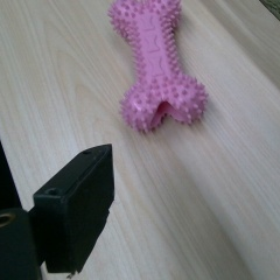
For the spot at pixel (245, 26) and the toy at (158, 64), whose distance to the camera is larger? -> The spot at pixel (245, 26)
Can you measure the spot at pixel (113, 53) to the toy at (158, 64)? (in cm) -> ~6.4 cm
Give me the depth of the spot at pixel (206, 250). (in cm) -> ~14.8 cm
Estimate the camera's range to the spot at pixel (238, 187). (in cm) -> ~15.7 cm
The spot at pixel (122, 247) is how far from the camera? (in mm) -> ~160 mm
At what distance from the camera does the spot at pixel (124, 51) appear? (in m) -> ~0.218 m
